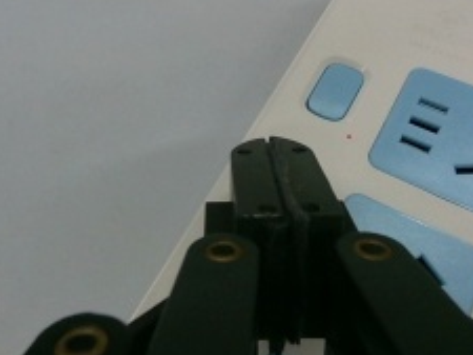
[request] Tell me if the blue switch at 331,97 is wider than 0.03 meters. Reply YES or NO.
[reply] NO
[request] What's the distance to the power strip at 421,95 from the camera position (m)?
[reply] 0.121 meters
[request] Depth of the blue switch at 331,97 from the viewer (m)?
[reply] 0.125 meters
